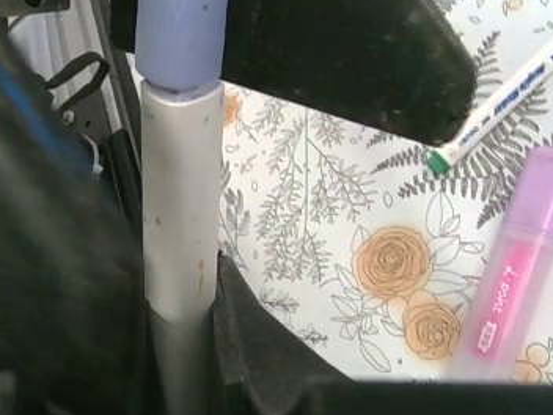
The depth of the green-tipped white pen at 527,87 is 32.3 cm.
The actual distance between the pink pen at 527,255 and the green-tipped white pen at 527,87 is close to 9.2 cm.
The distance from the camera to the point at 252,192 is 39.4 cm.
The estimated depth of the pink pen at 527,255 from the camera is 28.1 cm.
The point at 58,62 and the point at 426,288 sit about 44.2 cm from each other.
The point at 534,365 is at a depth of 27.8 cm.
